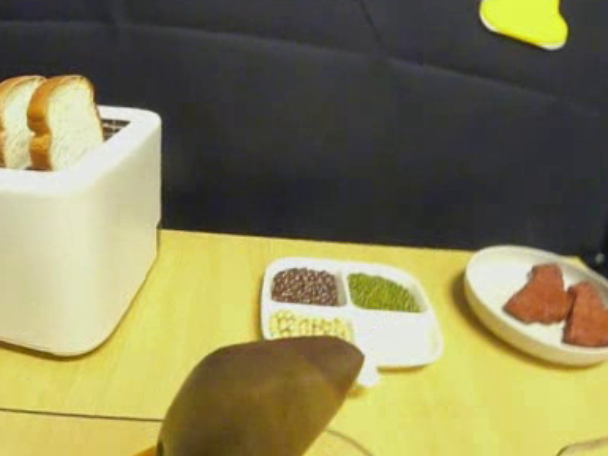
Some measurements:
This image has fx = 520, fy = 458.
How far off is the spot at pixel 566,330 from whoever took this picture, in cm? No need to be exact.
About 45 cm from the camera.
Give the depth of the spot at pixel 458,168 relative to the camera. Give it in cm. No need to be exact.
Looks like 71 cm.
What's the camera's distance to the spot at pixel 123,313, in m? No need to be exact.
Looks like 0.40 m.
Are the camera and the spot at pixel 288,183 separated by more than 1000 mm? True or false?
False.
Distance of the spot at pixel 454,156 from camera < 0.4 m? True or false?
False.
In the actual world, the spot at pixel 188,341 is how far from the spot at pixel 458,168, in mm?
Around 491 mm.
